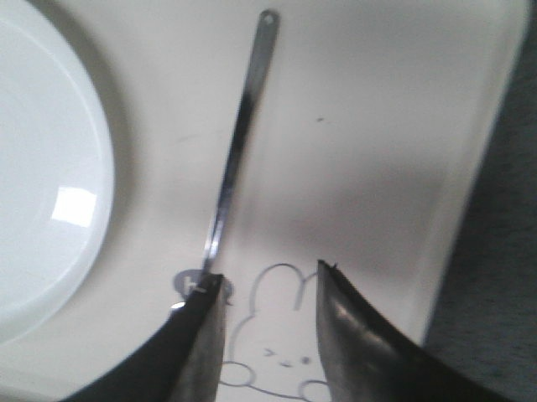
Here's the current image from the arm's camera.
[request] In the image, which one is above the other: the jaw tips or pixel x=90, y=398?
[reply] The jaw tips.
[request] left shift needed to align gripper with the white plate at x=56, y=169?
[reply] Yep.
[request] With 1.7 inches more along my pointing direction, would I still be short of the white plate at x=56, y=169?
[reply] Yep.
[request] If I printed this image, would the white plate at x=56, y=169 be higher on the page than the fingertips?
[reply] Yep.
